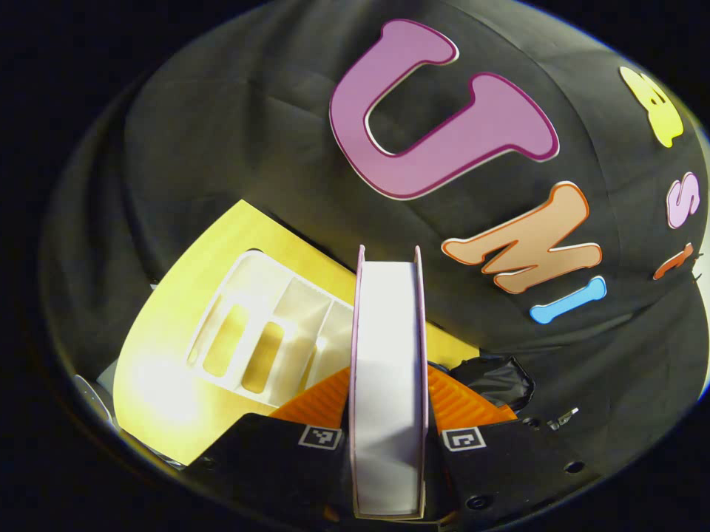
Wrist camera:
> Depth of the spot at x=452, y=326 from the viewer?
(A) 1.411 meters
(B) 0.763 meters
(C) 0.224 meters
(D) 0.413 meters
(B)
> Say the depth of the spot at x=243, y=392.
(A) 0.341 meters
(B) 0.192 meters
(A)
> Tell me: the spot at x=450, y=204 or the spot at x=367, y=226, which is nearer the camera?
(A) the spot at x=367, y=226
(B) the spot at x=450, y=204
(B)
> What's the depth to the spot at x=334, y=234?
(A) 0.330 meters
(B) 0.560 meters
(B)
